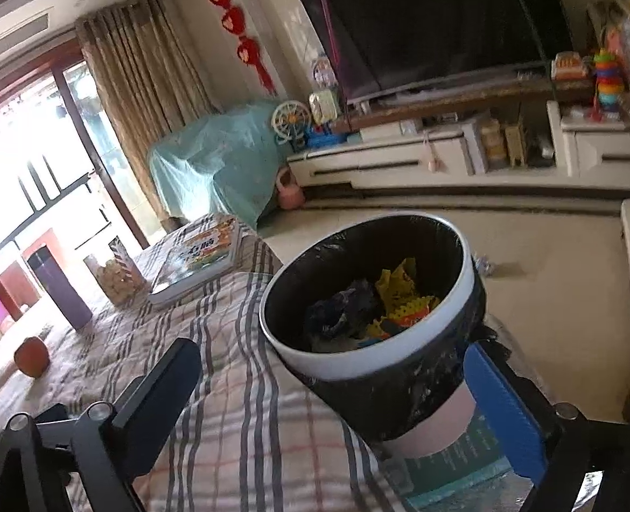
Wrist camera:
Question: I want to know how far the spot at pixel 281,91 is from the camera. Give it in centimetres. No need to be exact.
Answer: Its depth is about 203 cm.

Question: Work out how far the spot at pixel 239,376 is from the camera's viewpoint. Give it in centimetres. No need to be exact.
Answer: Depth: 28 cm.

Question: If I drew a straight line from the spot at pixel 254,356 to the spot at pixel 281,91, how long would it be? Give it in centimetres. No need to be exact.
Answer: I'd say 213 cm.

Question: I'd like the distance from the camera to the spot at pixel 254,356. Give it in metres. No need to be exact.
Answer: 0.28 m.

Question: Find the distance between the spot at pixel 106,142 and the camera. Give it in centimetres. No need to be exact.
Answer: Its depth is about 237 cm.

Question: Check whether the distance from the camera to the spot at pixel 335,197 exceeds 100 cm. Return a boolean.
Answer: true

